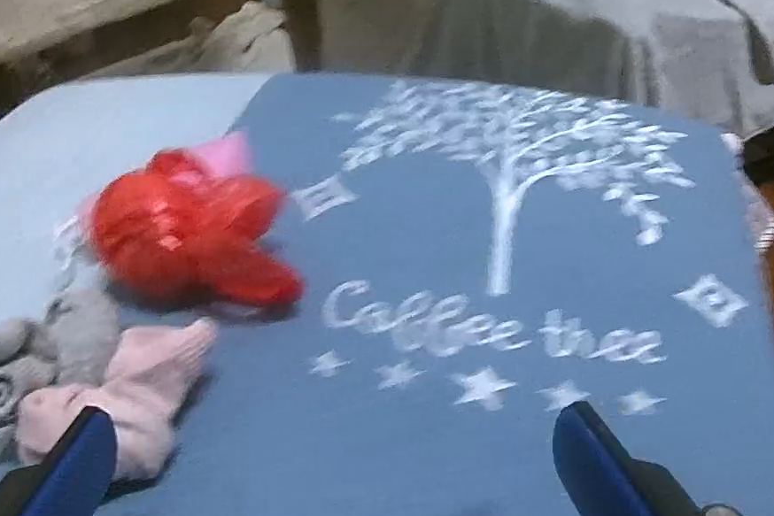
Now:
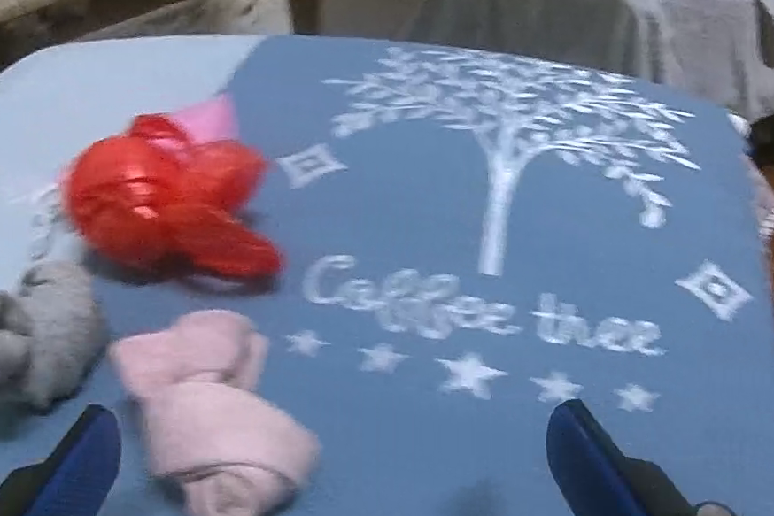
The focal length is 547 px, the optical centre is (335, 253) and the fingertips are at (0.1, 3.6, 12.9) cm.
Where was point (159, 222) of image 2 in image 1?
[183, 252]
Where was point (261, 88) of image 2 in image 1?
[273, 124]
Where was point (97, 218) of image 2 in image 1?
[122, 249]
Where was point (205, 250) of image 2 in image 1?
[228, 278]
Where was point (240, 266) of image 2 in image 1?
[261, 293]
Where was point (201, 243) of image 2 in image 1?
[223, 272]
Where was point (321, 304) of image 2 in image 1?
[339, 327]
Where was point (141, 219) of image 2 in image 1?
[165, 250]
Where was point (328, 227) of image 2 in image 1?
[342, 255]
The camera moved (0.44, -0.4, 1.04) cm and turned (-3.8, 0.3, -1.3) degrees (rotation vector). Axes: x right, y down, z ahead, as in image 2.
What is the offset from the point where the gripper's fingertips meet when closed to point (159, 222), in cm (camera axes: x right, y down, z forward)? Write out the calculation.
In image 1: (183, 252)
Lens distortion: too large to triangulate
Depth ≈ 19.4 cm
Right of the camera ≈ -6.5 cm
Down from the camera ≈ -1.1 cm
From the fingertips = (right, down, depth) − fingertips = (-6.5, -1.1, 19.4) − (0.1, 3.6, 12.9) = (-6.6, -4.7, 6.5) cm
If I closed now, would that point be between the fingertips? no
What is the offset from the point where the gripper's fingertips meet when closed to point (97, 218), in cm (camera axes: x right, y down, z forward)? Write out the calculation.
In image 1: (122, 249)
Lens distortion: too large to triangulate
Depth ≈ 19.8 cm
Right of the camera ≈ -9.2 cm
Down from the camera ≈ -1.4 cm
From the fingertips = (right, down, depth) − fingertips = (-9.2, -1.4, 19.8) − (0.1, 3.6, 12.9) = (-9.3, -5.0, 6.9) cm
If I closed now, would that point be between the fingertips? no
